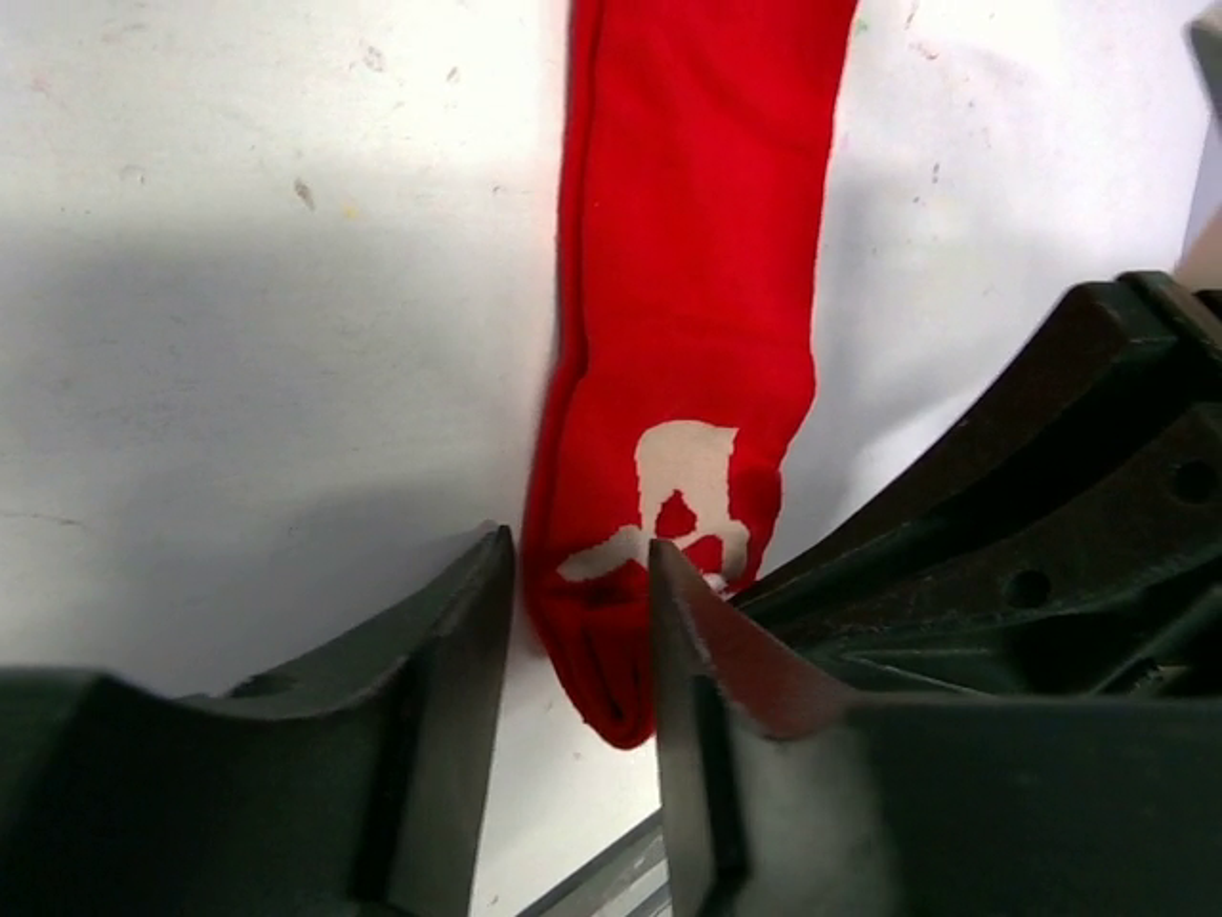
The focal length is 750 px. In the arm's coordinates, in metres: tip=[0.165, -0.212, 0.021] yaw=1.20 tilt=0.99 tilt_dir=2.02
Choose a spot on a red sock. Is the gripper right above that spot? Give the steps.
Red sock: pixel (701, 100)
Going straight down, the gripper lands at: (535, 537)
Offset right in the image ≈ 0.045 m
Offset up in the image ≈ 0.092 m
Image right, in the arm's axes = (cos(yaw), sin(yaw)) = (cos(1.20), sin(1.20)) = (0.362, 0.932)
Image up, in the arm's axes = (-sin(yaw), cos(yaw)) = (-0.932, 0.362)
Move = offset right × image right + offset up × image up = 0.045 × (0.362, 0.932) + 0.092 × (-0.932, 0.362) = (-0.069, 0.075) m
Target = tip + move = (0.165, -0.212) + (-0.069, 0.075) = (0.096, -0.137) m
Distance to move = √((-0.069)² + 0.075²) = 0.102 m
Lined up (within 0.02 m)? 0.102 ≥ 0.02, so no
